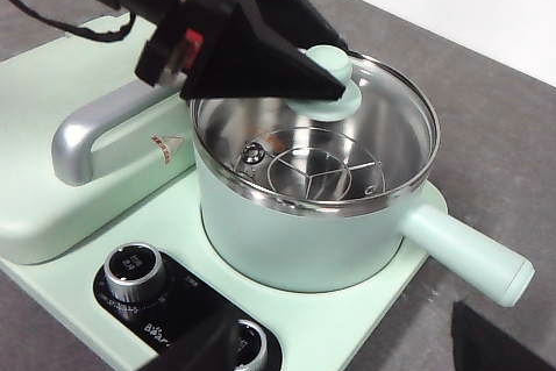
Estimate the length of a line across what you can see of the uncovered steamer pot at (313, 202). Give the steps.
Physical size ≈ 15.9 cm
Edges: (355, 283), (371, 58)
Size in the image = √((371 − 355)² + (283 − 58)²) = 226 px
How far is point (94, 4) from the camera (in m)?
0.658
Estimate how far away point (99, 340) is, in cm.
30.7
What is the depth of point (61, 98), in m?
0.393
